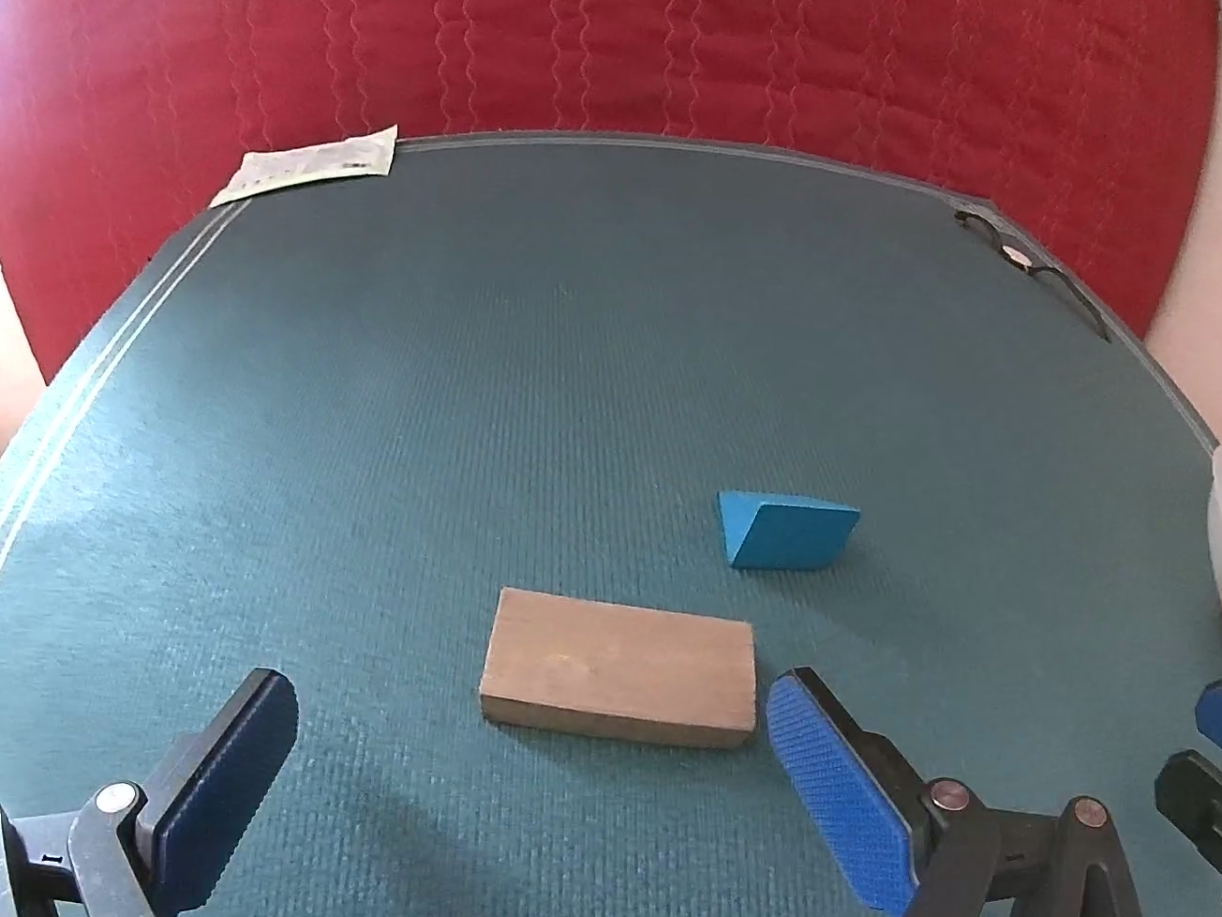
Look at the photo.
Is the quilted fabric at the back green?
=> No, it's red.
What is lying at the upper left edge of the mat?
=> It is a flat, pale packet or piece of paper with some printing on it.
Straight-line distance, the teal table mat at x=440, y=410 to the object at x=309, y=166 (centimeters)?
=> 32.2 centimetres.
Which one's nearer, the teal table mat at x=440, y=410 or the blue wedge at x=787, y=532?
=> The blue wedge.
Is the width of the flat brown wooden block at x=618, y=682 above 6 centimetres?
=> No.
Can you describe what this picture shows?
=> A robot gripper with blue pads is open over a teal surface holding a wooden block and a small blue wedge, with red quilted fabric behind.
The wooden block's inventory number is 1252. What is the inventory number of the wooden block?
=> The wooden block's inventory number is 1252.
